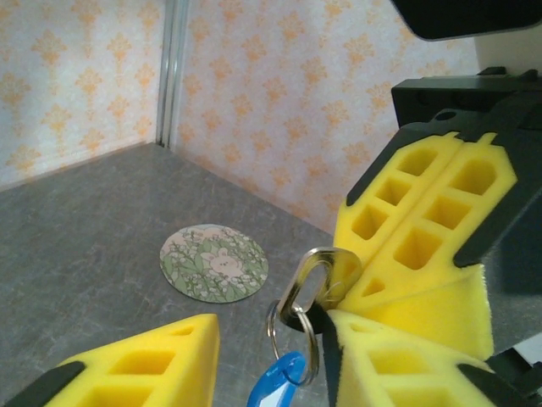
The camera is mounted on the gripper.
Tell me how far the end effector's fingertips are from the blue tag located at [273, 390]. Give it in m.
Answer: 0.018 m
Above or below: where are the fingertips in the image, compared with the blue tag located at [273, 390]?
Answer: above
